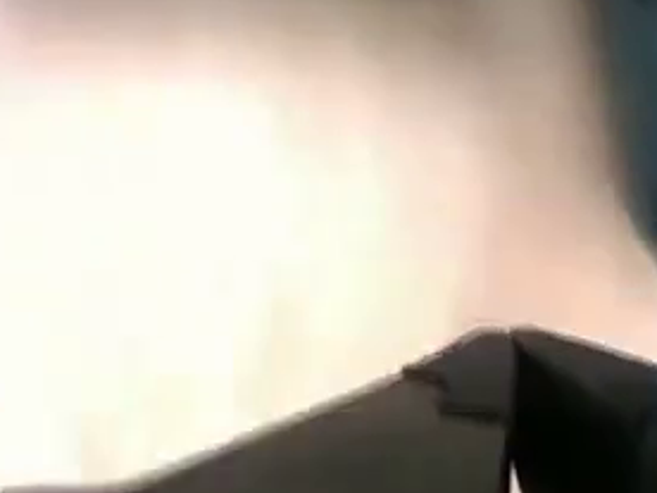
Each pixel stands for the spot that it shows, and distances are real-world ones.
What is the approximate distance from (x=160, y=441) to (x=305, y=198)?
3.45 inches

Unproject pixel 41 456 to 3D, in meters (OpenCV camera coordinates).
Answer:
(-0.084, 0.062, 0.243)

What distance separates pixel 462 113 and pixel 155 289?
0.117 metres

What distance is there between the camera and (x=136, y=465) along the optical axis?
24.1 centimetres

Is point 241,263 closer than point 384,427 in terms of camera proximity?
No

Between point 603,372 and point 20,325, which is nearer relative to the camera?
point 603,372

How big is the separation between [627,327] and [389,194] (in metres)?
0.091

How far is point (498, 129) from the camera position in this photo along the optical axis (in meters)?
0.261

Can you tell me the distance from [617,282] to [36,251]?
188 mm

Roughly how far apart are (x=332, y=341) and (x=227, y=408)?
0.038m

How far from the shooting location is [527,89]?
263mm

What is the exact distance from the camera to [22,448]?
243 mm

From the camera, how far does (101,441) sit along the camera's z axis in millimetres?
243

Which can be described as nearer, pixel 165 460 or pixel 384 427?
pixel 384 427

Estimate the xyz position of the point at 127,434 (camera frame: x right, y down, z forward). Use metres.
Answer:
(-0.060, 0.057, 0.243)

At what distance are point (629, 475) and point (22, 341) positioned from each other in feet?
0.731

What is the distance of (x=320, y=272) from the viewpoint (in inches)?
9.93

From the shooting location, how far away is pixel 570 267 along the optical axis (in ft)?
0.822

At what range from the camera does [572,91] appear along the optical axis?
0.263 m

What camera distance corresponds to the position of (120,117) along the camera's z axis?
264mm

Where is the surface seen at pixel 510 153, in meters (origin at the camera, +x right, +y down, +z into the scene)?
(0.063, -0.032, 0.259)
